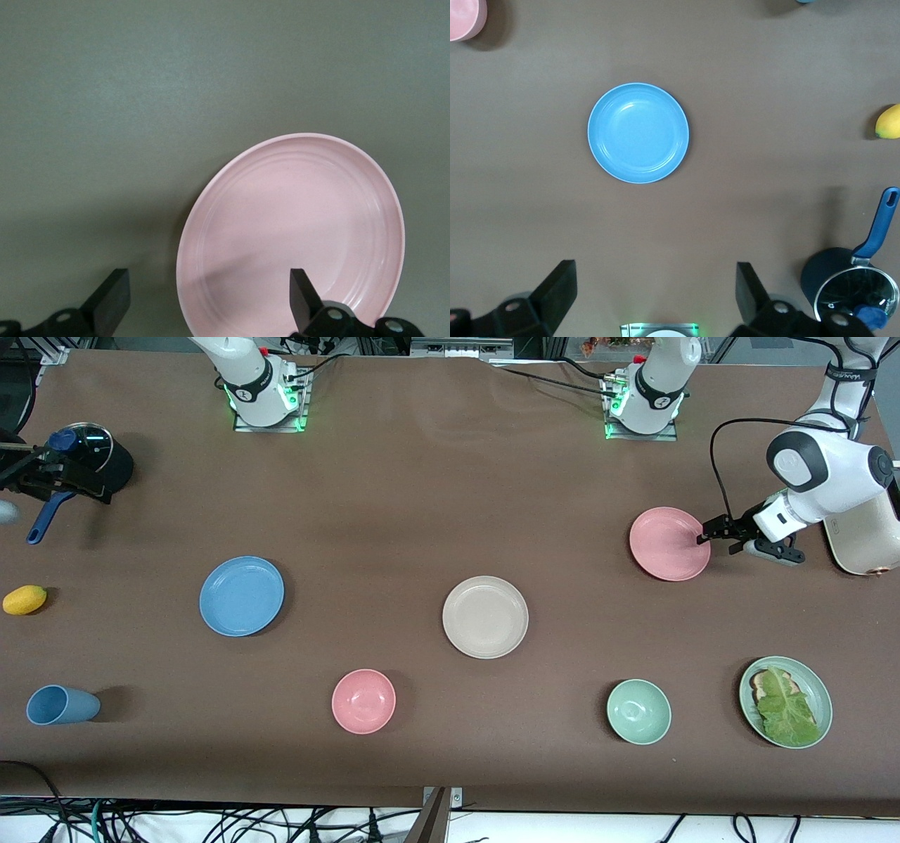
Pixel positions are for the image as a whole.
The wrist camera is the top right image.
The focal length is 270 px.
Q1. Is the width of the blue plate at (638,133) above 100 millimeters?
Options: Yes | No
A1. Yes

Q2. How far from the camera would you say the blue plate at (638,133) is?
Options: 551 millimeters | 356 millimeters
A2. 551 millimeters

